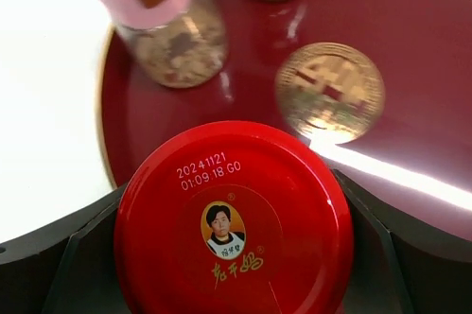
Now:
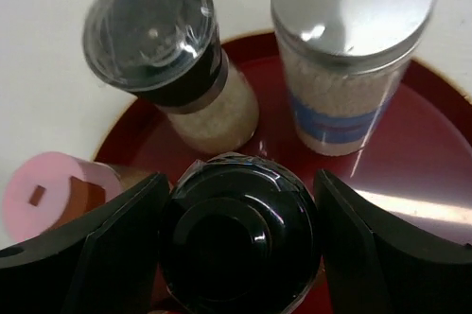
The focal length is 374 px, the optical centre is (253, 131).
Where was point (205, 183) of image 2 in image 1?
moved
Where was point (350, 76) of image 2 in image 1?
out of view
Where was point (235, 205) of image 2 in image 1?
moved
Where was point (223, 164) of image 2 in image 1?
moved
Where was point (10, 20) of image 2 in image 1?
out of view
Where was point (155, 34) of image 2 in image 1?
out of view
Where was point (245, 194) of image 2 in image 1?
moved
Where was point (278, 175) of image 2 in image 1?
moved
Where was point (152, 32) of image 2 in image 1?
out of view
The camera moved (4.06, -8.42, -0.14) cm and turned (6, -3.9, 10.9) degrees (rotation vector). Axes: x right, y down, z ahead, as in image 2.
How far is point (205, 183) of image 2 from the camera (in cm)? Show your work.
In image 1: it moved, so can't triangulate
Depth by eye: about 11.8 cm
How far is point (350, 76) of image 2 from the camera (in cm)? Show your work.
In image 1: out of view, so can't triangulate
Depth by eye: about 13.5 cm
